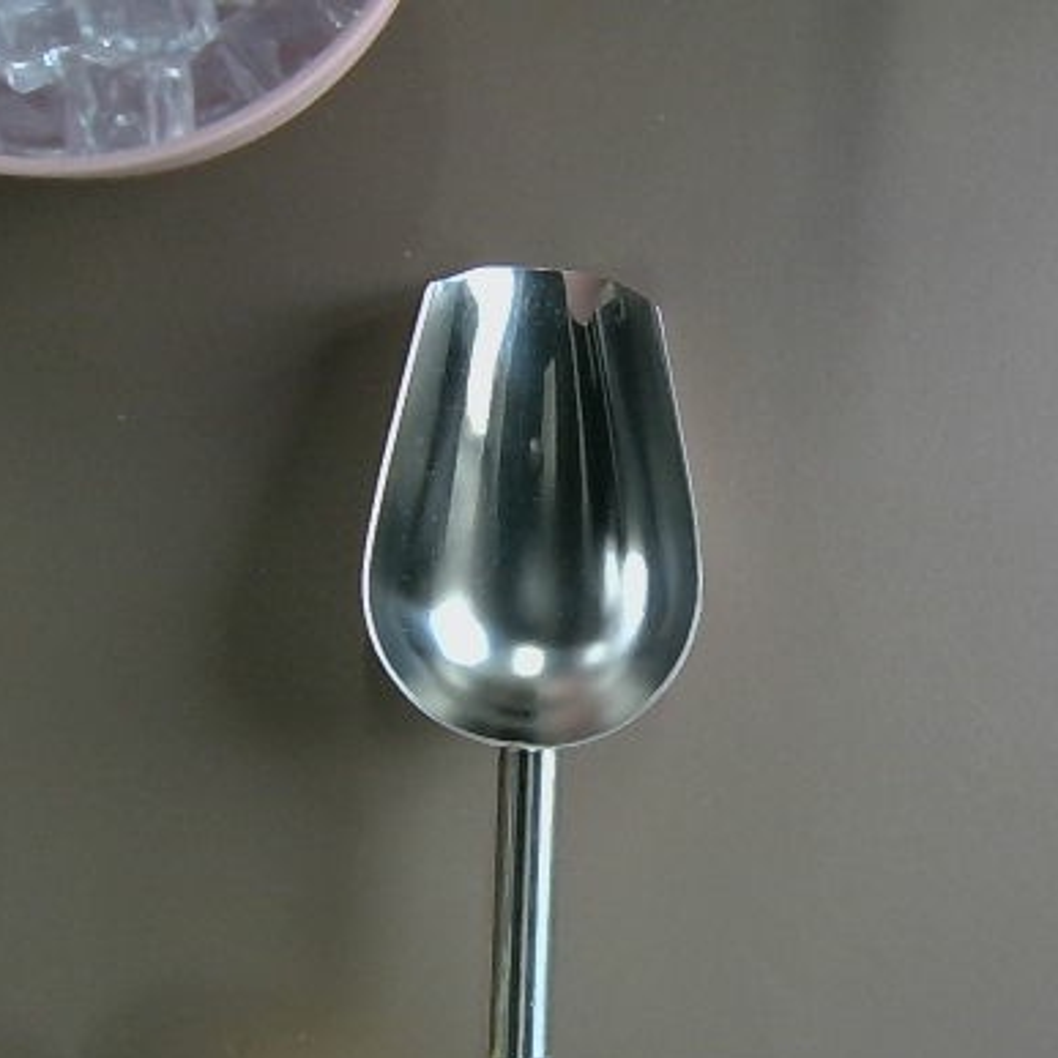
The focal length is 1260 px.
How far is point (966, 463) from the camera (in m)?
0.423
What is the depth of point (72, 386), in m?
0.381
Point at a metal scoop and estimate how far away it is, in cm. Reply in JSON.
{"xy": [531, 553], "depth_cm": 38.5}
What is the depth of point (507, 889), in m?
0.367
